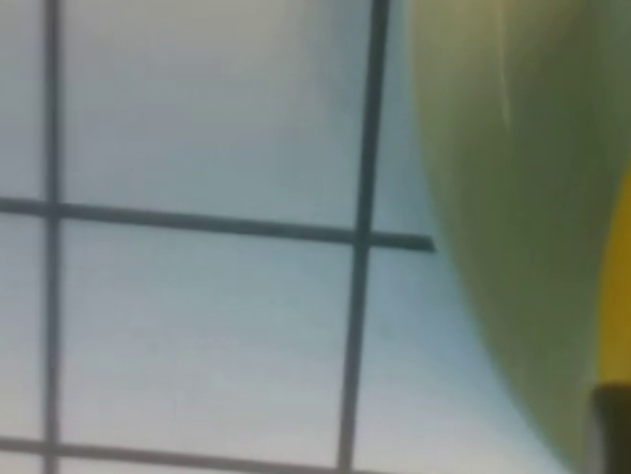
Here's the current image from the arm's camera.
The distance of the plate seen at (548, 60) from the surface at (450, 178) is about 22 millimeters.
The distance between the lens and the plate seen at (548, 60) is 168 millimeters.
Between the surface at (291, 471) and the surface at (450, 55), the one that comes first in depth is the surface at (450, 55).
In this image, the depth of the surface at (457, 360) is roughly 187 millimeters.
The surface at (459, 258) sits 172 millimeters from the camera.
